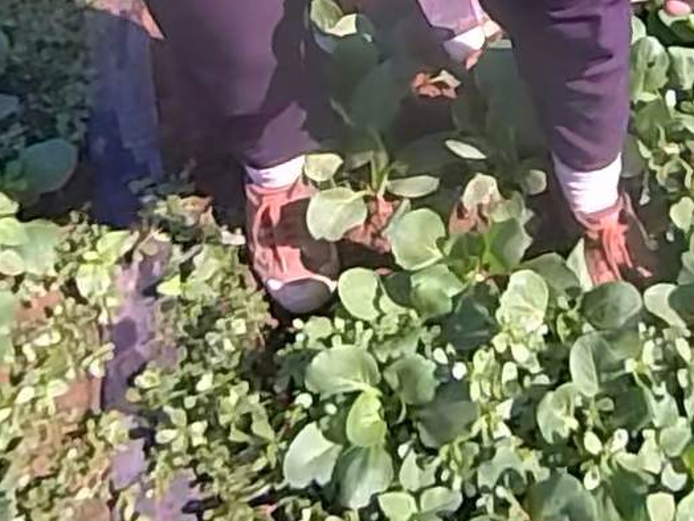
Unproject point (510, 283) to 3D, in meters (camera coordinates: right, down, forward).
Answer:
(0.167, 0.023, 0.861)

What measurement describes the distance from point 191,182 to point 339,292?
290mm

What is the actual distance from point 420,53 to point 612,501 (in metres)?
0.60

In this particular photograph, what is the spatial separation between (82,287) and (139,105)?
0.814 ft

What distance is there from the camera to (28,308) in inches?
44.42

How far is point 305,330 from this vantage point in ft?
3.10

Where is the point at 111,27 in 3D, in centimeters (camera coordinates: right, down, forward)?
(-32.6, -33.0, 123.0)

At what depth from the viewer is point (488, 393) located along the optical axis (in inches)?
32.56

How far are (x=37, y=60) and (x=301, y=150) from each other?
0.48 metres

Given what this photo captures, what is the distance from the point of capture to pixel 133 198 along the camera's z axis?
3.723 ft

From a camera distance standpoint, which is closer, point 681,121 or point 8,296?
point 681,121

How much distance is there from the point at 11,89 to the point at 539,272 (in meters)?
0.74

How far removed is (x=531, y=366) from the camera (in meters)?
0.84

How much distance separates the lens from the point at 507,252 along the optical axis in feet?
2.84

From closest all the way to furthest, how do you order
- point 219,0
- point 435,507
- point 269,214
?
point 219,0, point 435,507, point 269,214

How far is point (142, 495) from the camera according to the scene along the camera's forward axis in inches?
39.55

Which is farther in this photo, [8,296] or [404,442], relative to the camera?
[8,296]

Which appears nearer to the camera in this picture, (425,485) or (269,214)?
(425,485)

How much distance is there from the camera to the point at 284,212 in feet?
3.29

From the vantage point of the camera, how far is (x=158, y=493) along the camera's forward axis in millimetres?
999

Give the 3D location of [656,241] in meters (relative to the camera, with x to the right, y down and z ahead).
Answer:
(0.354, -0.019, 0.940)

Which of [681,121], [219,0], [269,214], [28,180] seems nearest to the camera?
[219,0]

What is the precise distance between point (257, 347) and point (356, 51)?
0.35 m
